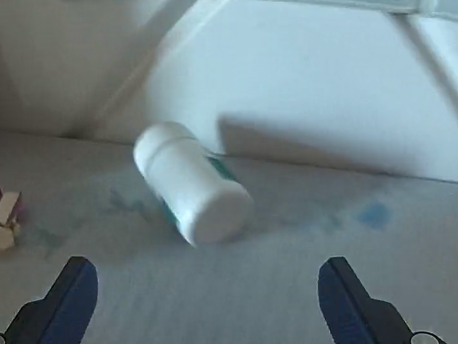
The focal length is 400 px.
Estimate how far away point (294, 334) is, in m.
0.127
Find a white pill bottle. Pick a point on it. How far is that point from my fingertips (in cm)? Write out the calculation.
Where the fingertips would meet: at (211, 266), depth ≈ 12.9 cm
White pill bottle: at (193, 191), depth ≈ 15.0 cm
Forward = object depth - fingertip depth = 15.0 - 12.9 = 2.1 cm
Right of the fingertips ≈ -0.7 cm
Down from the fingertips ≈ -2.4 cm
Straight-line distance = √(forward² + right² + down²) = √(2.1² + (-0.7)² + (-2.4)²) = 3.3 cm
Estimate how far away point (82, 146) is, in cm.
21.1
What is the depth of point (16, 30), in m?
0.200
